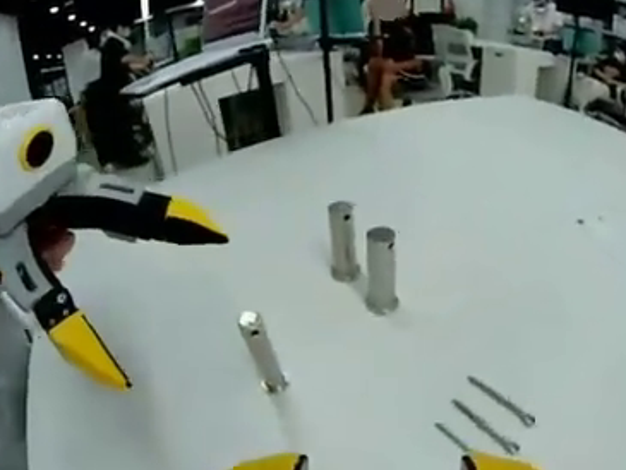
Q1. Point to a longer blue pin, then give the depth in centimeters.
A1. No longer blue pin in view, so I can't say.

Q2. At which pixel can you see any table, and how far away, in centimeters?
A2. (309, 66), 193 cm

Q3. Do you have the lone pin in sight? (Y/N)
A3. Y

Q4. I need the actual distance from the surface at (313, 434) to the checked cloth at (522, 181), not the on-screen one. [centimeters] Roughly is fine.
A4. I can't spot any checked cloth.

